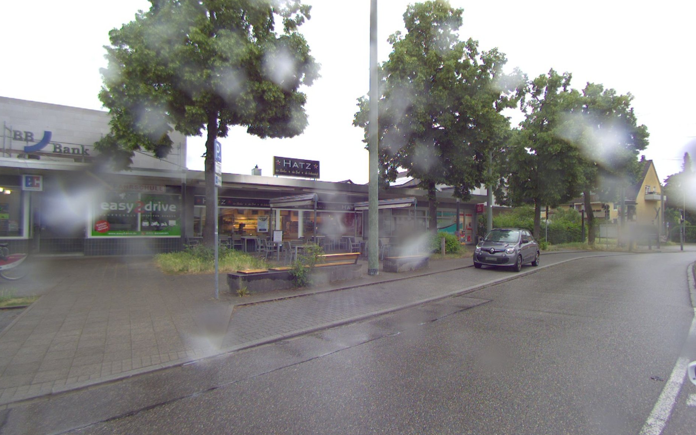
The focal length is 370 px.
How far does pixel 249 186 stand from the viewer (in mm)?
19870

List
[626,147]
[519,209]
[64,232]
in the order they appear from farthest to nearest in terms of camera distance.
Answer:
1. [519,209]
2. [626,147]
3. [64,232]

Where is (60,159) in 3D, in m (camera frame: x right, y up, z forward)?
(-11.54, 2.23, 14.84)

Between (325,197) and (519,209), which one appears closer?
(325,197)

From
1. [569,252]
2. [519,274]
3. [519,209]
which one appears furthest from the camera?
[519,209]

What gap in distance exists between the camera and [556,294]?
8.35 metres

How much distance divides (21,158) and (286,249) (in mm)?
10720

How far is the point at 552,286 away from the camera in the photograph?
9.58m

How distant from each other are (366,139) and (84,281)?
28.2ft

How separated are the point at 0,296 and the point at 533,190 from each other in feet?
83.7

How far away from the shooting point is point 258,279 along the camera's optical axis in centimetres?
837

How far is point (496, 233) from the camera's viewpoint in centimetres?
1353

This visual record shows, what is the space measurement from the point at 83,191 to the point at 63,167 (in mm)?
2963

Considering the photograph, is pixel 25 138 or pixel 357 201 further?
pixel 357 201

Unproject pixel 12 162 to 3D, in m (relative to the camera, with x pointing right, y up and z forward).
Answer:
(-12.83, 2.01, 14.11)

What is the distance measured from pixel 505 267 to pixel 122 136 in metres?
13.5

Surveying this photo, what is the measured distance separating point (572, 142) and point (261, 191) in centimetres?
1874

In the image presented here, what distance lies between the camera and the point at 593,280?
10441 mm

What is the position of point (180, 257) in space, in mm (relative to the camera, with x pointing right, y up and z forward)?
(-6074, -1380, 13366)

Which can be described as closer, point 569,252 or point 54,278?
point 54,278

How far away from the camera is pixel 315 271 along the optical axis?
9.35 metres

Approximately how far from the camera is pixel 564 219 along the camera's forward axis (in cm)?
3618

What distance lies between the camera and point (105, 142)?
12.3 meters
